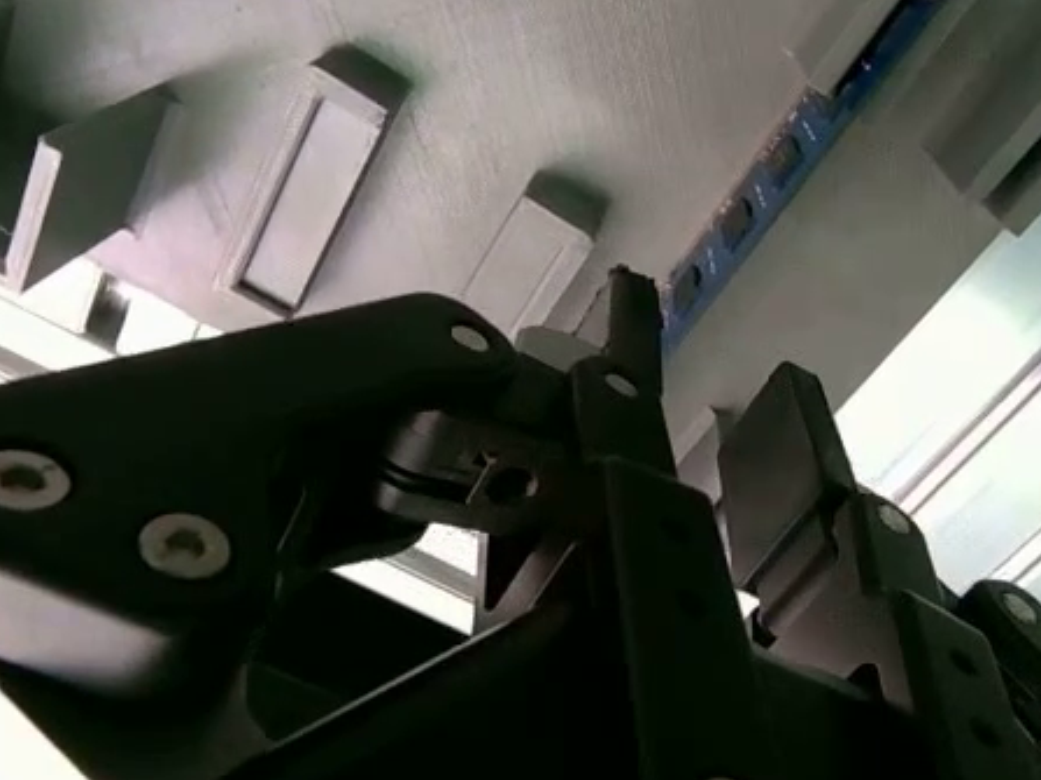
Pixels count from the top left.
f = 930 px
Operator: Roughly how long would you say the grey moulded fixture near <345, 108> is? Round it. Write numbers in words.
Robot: Six centimetres
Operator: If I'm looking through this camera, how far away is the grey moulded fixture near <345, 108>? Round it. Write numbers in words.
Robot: Eighteen centimetres
